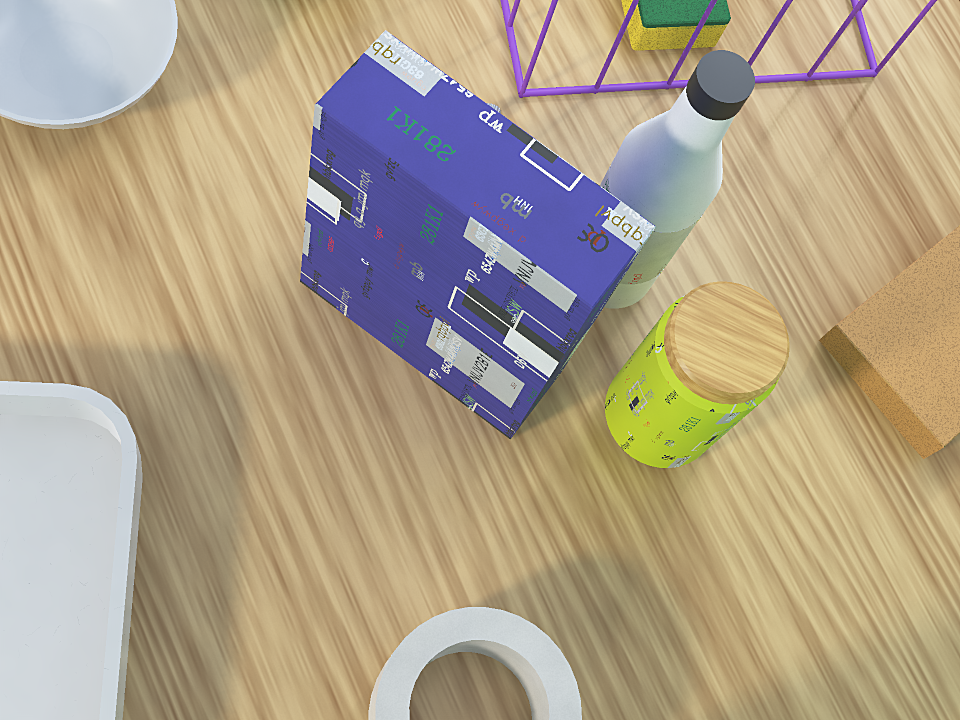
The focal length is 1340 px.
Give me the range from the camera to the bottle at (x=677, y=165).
It's roughly 70.7 centimetres from the lens.
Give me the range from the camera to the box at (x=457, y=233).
It's roughly 64.6 centimetres from the lens.
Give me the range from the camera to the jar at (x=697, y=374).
It's roughly 70.3 centimetres from the lens.
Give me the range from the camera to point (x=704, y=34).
It's roughly 92.3 centimetres from the lens.
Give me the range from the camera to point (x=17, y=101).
It's roughly 83.4 centimetres from the lens.
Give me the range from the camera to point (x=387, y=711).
It's roughly 70.7 centimetres from the lens.
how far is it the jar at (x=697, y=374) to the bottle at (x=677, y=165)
Just about 11.1 centimetres.
